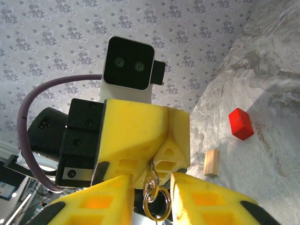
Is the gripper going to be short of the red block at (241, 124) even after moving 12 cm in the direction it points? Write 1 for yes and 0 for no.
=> 1
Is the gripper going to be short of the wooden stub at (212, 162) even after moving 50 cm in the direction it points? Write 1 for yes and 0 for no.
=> 0
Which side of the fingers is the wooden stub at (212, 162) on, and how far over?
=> It comes to 13.6 cm to the right.
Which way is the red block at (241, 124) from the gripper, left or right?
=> Looks like right.
